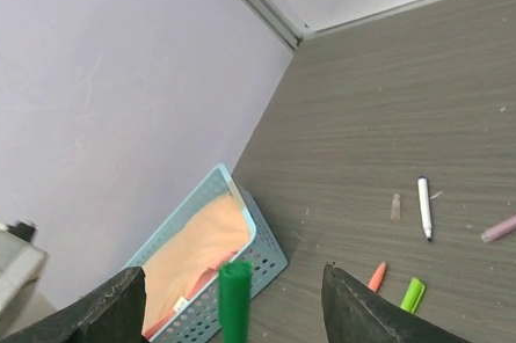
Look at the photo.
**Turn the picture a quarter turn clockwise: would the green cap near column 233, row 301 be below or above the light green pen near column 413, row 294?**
Above

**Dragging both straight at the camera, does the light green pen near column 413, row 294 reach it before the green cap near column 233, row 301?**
No

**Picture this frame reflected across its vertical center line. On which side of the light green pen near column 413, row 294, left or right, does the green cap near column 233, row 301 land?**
Right

